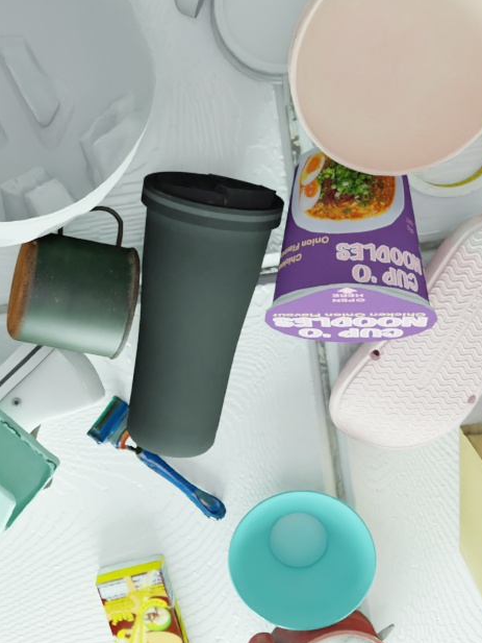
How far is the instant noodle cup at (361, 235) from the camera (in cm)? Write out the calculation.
Edge pixels: (321, 151), (321, 341)
Actual span across the view: about 13.7 cm
Span in the image = 341 - 151 = 190 px
Focal length: about 960 px
Depth = focal length * actual span / span in the image = 960 * 13.7 / 190 = 69.2 cm
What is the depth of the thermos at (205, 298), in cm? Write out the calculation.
Edge pixels: (214, 174), (196, 457)
Actual span across the view: about 21.8 cm
Span in the image = sqrt((214 - 196)^2 + (457 - 174)^2) = 284 px
Depth = focal length * actual span / span in the image = 960 * 21.8 / 284 = 73.7 cm
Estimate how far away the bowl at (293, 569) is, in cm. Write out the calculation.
Edge pixels: (227, 560), (376, 560)
Actual span across the view: about 12.6 cm
Span in the image = 376 - 227 = 149 px
Depth = focal length * actual span / span in the image = 960 * 12.6 / 149 = 81.2 cm
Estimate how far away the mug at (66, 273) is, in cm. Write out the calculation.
Edge pixels: (99, 206), (99, 356)
Actual span across the view: about 11.0 cm
Span in the image = 356 - 206 = 150 px
Depth = focal length * actual span / span in the image = 960 * 11.0 / 150 = 70.4 cm
